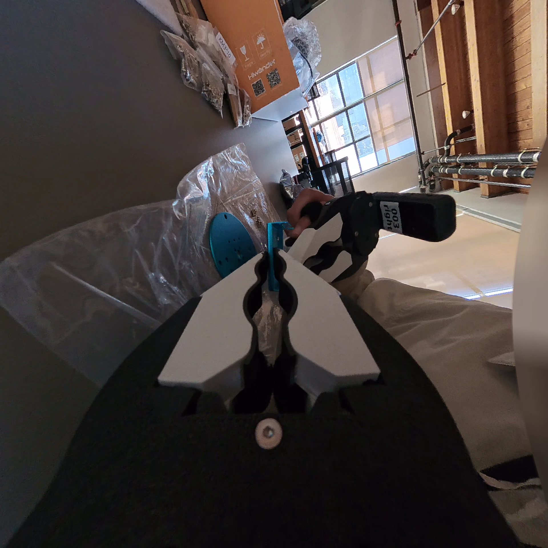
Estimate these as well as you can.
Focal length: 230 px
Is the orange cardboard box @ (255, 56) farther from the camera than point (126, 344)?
Yep.

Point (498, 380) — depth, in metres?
0.249 m.

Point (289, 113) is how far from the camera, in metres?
0.565 m.

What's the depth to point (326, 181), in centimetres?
224.9 cm.

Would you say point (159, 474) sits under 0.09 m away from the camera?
Yep.

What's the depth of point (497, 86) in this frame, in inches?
132.2 in.

